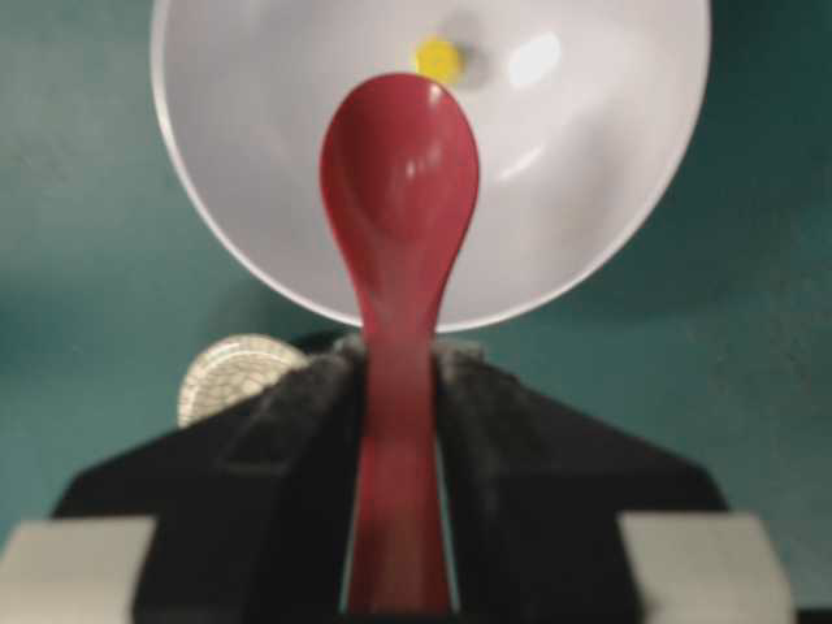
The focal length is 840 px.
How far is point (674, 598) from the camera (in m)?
0.069
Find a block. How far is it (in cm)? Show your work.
Location: (437, 59)
Opposite edges: (417, 49), (463, 70)
Apparent span = √((463 − 417)² + (70 − 49)²) = 51 px
Physical span ≈ 1.7 cm
Depth = focal length × physical span / apparent span = 840 × 1.7 / 51 = 28.0 cm
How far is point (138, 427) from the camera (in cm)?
35.2
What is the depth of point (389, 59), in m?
0.286
